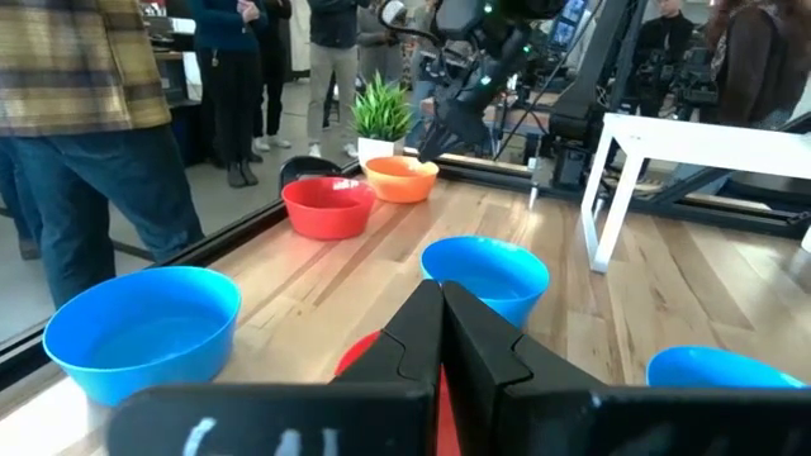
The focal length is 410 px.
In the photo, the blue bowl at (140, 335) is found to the left of the gripper.
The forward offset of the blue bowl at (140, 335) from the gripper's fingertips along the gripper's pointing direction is 7.1 inches.
